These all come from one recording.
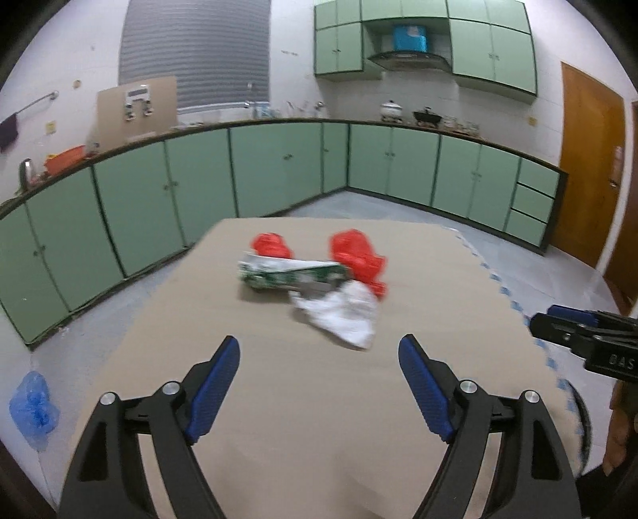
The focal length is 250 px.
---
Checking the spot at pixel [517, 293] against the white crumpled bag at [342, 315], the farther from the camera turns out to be the spot at pixel [517, 293].
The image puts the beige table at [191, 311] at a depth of 28.7 cm.
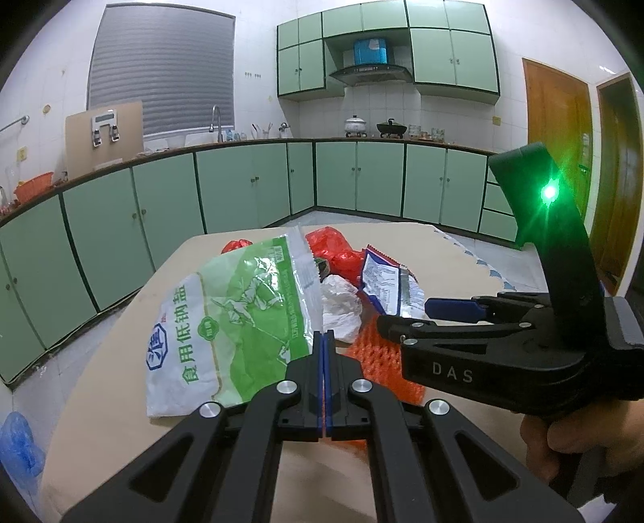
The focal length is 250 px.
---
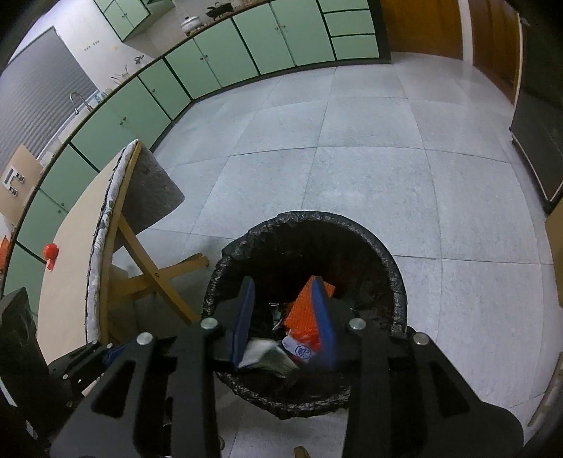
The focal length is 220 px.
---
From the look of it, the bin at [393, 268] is 28.0 cm from the camera.
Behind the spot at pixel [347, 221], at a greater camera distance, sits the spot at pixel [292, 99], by 88.6 cm.
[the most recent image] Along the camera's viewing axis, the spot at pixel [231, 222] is 84.3 cm out.
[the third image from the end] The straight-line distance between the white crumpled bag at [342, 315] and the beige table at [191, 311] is 19.5 cm.
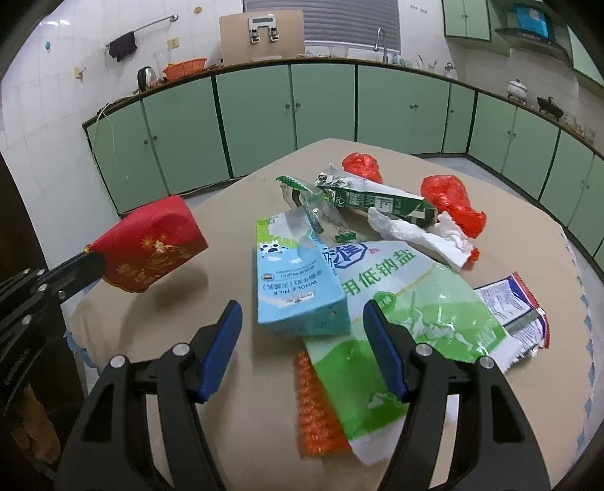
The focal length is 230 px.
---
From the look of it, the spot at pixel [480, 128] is 146.1 cm from the camera.
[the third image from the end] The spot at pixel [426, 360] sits 9.4 cm from the camera.
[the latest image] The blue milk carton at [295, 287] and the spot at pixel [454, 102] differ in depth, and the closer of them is the blue milk carton at [295, 287].
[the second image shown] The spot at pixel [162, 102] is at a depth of 124.9 cm.
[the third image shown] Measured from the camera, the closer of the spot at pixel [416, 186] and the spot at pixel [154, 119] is the spot at pixel [416, 186].
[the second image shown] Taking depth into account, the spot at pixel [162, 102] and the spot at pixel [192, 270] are 189.0 cm apart.
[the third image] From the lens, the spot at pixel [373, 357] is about 6.1 cm away.
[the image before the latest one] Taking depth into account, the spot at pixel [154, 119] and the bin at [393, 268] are 223.5 cm apart.
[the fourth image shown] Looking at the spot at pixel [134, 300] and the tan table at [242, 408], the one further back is the spot at pixel [134, 300].
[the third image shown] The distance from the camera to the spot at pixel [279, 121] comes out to 112.2 cm.
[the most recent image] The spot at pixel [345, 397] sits 9.3 cm from the camera.
